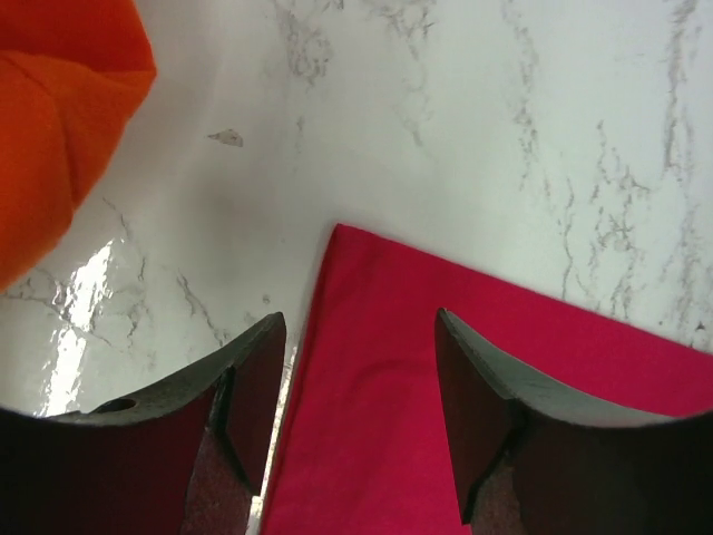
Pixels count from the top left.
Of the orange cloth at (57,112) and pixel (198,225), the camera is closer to the orange cloth at (57,112).
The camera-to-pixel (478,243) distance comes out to 0.201 meters.
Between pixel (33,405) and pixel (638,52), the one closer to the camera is pixel (33,405).
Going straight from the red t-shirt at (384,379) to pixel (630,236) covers 0.156 meters.
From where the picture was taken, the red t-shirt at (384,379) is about 0.195 meters away.
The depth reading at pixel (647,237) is 0.239 meters.
